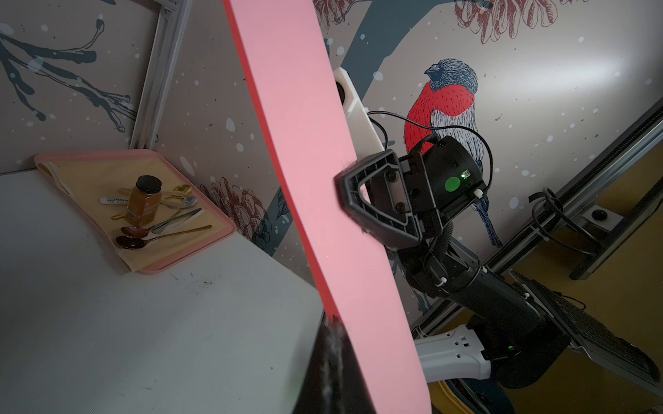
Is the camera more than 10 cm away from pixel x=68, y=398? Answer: Yes.
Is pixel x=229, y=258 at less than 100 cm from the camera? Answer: Yes.
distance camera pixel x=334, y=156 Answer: 12.0 cm.
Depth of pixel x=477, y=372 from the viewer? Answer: 35.9 cm.
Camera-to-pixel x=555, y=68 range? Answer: 48.0 cm.
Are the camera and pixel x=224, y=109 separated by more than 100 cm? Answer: No.
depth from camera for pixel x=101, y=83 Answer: 56.8 cm.
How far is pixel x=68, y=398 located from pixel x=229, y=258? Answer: 33.3 cm.
